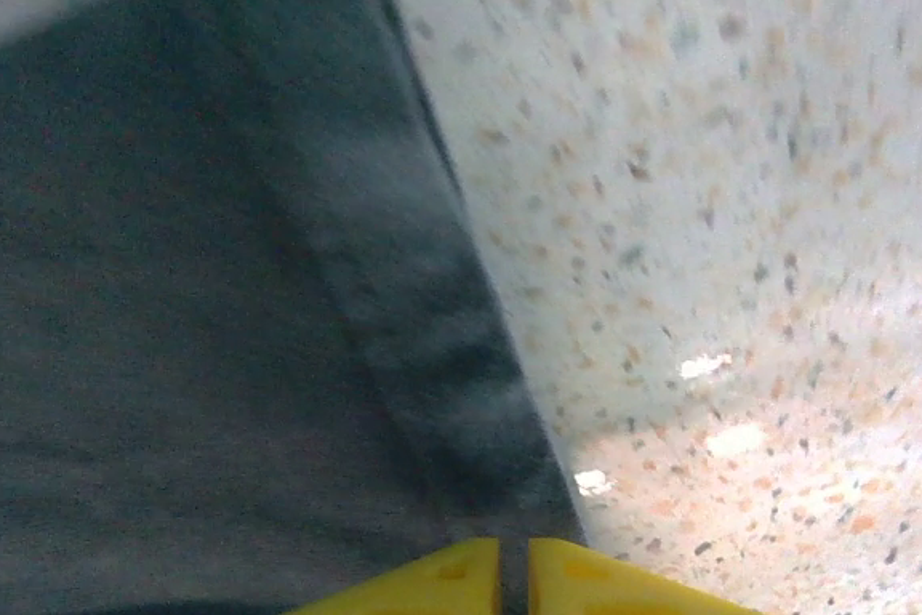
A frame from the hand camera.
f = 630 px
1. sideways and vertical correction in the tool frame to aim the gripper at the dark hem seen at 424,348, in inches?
You'd move 0.6 inches left and 1.0 inches up.
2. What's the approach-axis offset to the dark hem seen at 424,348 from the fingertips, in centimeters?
2.1 centimeters along the approach axis.
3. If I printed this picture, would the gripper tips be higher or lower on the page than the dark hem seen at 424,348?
In the picture, the gripper tips appear lower than the dark hem seen at 424,348.
